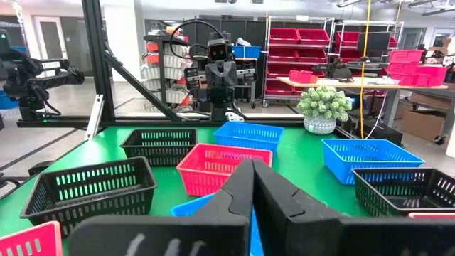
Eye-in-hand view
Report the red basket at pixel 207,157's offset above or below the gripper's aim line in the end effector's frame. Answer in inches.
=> down: 6.3 in
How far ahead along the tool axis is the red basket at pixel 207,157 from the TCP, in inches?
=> 12.7 in
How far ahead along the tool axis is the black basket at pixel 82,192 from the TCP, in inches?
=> 8.5 in
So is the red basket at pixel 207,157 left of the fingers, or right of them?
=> left
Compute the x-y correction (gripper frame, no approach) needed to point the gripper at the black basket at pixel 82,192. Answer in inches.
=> left: 9.7 in, down: 6.6 in
